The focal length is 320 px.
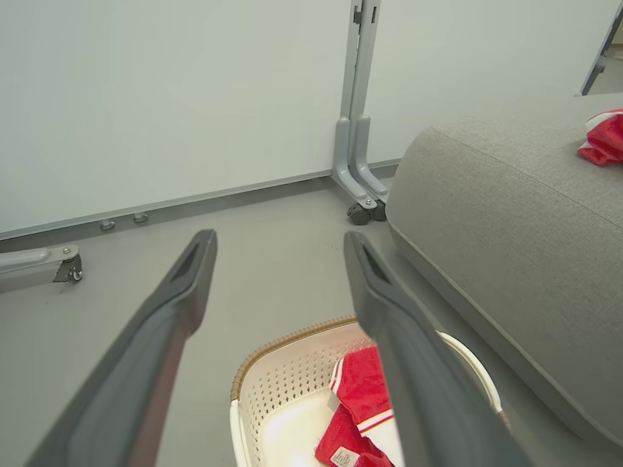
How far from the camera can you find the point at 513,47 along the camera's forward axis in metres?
0.98

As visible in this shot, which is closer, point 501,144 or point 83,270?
point 501,144

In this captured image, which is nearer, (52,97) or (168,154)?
(52,97)

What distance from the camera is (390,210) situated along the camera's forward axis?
0.71 meters

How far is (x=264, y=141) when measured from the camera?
825mm

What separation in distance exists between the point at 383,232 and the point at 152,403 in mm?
828

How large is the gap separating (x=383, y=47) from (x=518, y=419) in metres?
0.83

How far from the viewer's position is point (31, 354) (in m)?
0.53

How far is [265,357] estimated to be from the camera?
421 mm

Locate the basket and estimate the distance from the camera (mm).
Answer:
[278,377], 450 mm

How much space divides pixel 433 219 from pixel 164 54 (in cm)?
62.1

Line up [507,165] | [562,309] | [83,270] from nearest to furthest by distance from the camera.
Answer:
[562,309] → [507,165] → [83,270]

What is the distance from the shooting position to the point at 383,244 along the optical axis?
0.81 metres

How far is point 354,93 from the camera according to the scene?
856mm

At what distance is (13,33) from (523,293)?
3.047 ft

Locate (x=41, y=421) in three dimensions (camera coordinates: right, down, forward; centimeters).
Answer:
(-43.1, 30.6, 45.3)

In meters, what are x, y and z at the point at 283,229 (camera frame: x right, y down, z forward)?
(-0.074, -0.010, 0.855)

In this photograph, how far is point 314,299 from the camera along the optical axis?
68.4 centimetres
